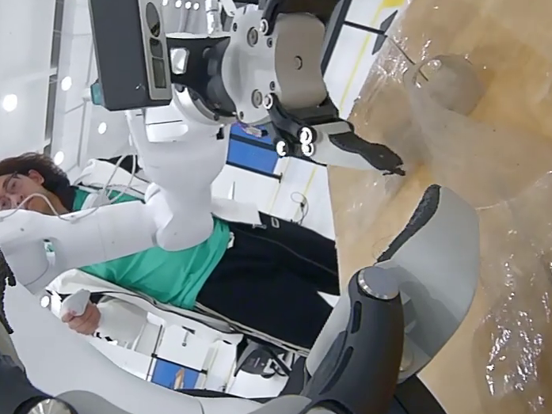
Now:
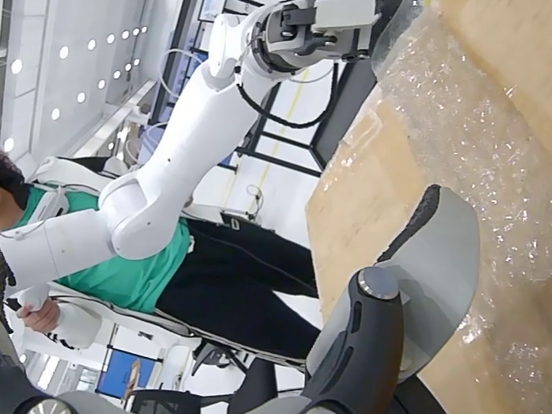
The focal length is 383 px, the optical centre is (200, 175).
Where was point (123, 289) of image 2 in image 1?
[164, 284]
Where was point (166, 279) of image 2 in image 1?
[206, 274]
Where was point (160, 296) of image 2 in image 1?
[200, 291]
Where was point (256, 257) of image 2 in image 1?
[296, 256]
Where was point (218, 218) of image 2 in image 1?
[255, 218]
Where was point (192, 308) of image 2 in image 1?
[232, 303]
